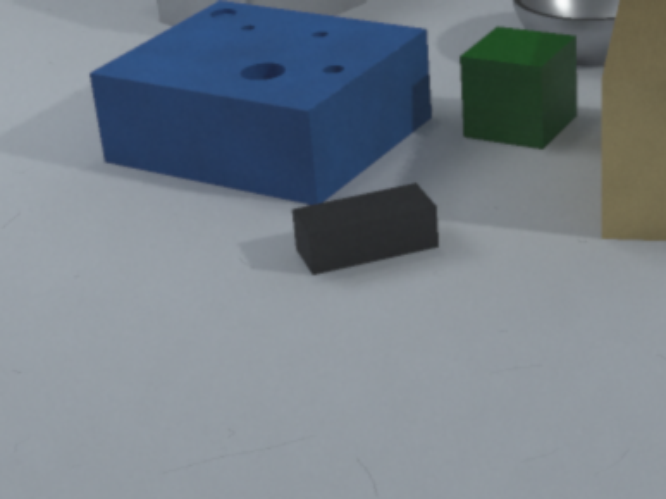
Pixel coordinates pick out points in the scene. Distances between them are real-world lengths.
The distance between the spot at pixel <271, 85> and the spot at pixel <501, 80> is 128 mm.
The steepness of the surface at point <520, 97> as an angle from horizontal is 90°.
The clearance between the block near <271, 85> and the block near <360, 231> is 41 mm.
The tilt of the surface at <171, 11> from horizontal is 90°.
